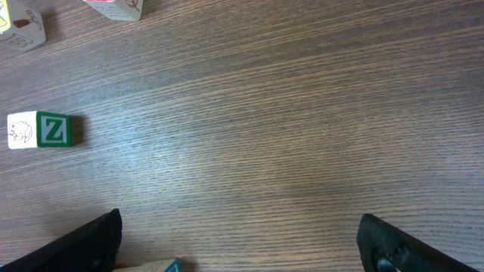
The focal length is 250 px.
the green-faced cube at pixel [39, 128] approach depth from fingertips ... 10.7cm
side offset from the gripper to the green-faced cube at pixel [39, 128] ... left by 16.2cm
